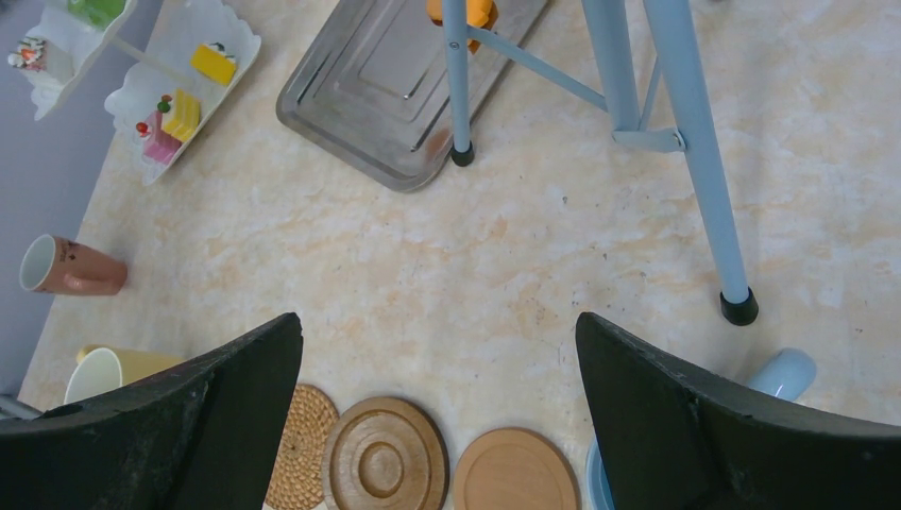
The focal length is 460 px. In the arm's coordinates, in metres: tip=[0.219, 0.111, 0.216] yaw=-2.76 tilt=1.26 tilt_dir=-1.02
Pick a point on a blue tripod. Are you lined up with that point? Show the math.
Blue tripod: at (690, 138)
Where the gripper would land if lowered straight down: (571, 378)
Offset right in the image ≈ 0.086 m
Offset up in the image ≈ 0.081 m
Image right, in the arm's axes = (cos(yaw), sin(yaw)) = (cos(-2.76), sin(-2.76)) = (-0.928, -0.372)
Image up, in the arm's axes = (-sin(yaw), cos(yaw)) = (0.372, -0.928)
Move = offset right × image right + offset up × image up = 0.086 × (-0.928, -0.372) + 0.081 × (0.372, -0.928) = (-0.050, -0.107) m
New position = tip + move = (0.219, 0.111) + (-0.050, -0.107) = (0.169, 0.004) m
Length of the move = √((-0.050)² + (-0.107)²) = 0.118 m
Lined up (within 0.02 m)? 0.118 ≥ 0.02, so no
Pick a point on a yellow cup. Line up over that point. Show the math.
Yellow cup: at (111, 367)
Where the gripper would land if lowered straight down: (571, 378)
Offset right in the image ≈ -0.383 m
Offset up in the image ≈ 0.013 m
Image right, in the arm's axes = (cos(yaw), sin(yaw)) = (cos(-2.76), sin(-2.76)) = (-0.928, -0.372)
Image up, in the arm's axes = (-sin(yaw), cos(yaw)) = (0.372, -0.928)
Move = offset right × image right + offset up × image up = -0.383 × (-0.928, -0.372) + 0.013 × (0.372, -0.928) = (0.360, 0.130) m
New position = tip + move = (0.219, 0.111) + (0.360, 0.130) = (0.579, 0.241) m
Length of the move = √(0.360² + 0.130²) = 0.383 m
Already lined up (within 0.02 m)? 0.383 ≥ 0.02, so no
